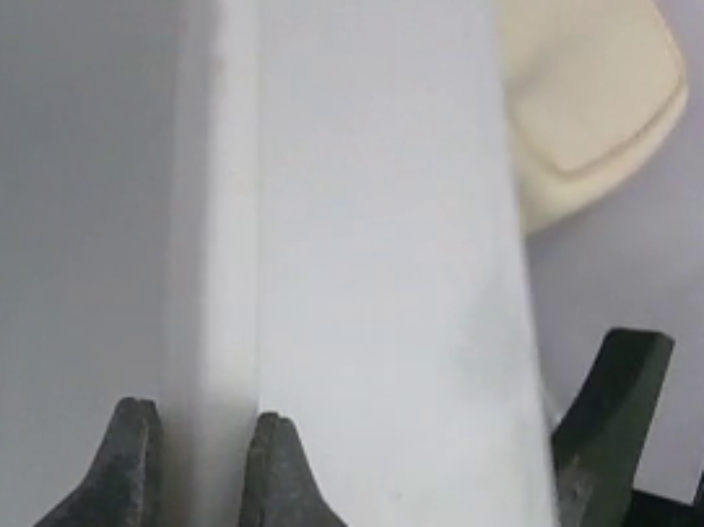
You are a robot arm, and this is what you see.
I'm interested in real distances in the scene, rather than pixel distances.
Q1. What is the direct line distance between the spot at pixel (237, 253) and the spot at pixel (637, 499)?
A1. About 8.6 inches

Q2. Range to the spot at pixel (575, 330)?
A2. About 30.7 inches

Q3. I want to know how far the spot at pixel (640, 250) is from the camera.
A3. About 28.7 inches

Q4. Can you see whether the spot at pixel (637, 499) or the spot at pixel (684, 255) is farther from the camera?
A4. The spot at pixel (684, 255)

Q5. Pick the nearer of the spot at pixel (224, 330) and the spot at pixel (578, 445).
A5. The spot at pixel (224, 330)

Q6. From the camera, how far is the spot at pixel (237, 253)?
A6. About 6.1 inches

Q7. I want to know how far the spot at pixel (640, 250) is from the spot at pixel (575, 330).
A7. About 3.4 inches

